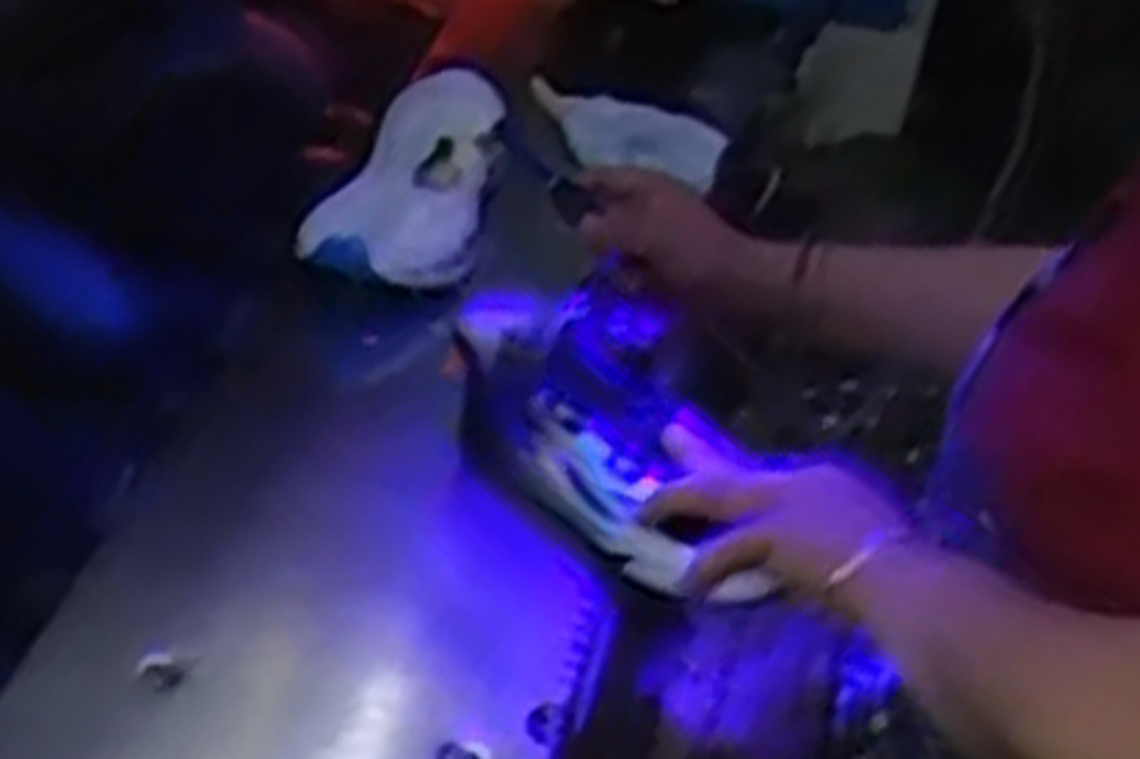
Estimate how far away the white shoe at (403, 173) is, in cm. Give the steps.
Edge pixels: (446, 66), (395, 287)
Real size across the view ~ 14.8 cm
Size in the image = sqrt((446 - 395)**2 + (287 - 66)**2) = 227 px
Focal length ~ 1920 px
Depth = focal length * real size / size in the image = 1920 * 14.8 / 227 = 125.2 cm
